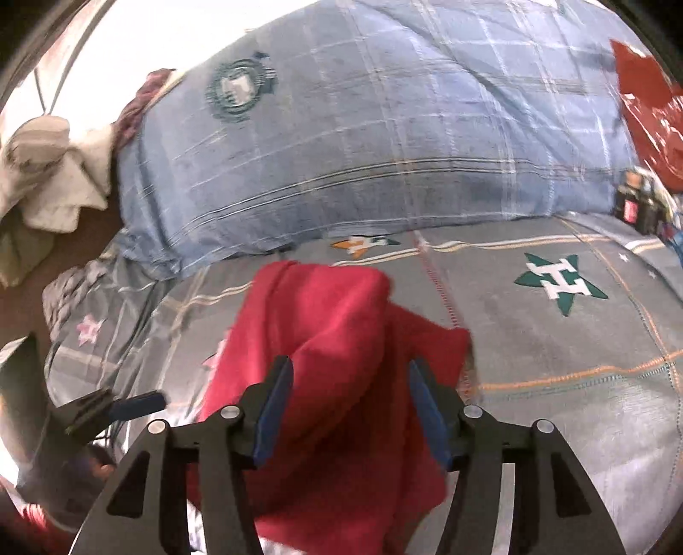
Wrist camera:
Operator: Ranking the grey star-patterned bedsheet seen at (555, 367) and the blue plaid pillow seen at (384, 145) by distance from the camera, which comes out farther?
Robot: the blue plaid pillow
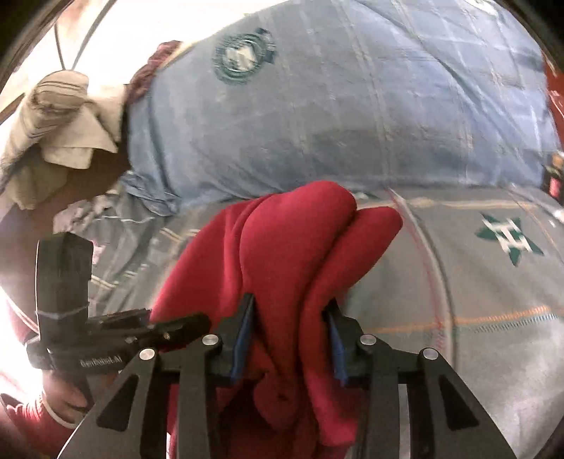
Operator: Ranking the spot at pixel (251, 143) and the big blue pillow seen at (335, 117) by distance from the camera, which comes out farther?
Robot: the spot at pixel (251, 143)
